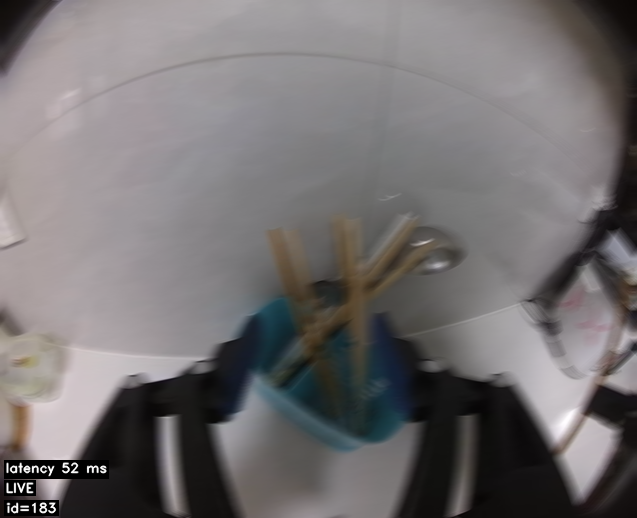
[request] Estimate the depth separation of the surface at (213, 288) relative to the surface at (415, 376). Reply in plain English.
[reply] The surface at (213, 288) sits 14.3 cm further back.
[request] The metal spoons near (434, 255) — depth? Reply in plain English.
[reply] The depth is 16.9 cm.
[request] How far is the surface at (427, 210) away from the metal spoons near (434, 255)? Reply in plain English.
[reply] approx 5.1 cm
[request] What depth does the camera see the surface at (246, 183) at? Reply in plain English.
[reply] Roughly 15.8 cm from the viewpoint.
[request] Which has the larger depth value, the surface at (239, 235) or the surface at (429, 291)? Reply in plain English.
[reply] I'd go with the surface at (429, 291).
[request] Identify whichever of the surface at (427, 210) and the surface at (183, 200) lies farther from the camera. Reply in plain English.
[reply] The more distant is the surface at (427, 210).
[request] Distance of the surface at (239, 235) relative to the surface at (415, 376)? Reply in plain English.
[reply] I'd say 15.8 cm.
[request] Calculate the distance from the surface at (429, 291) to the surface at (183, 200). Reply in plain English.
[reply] Just about 28.4 cm.
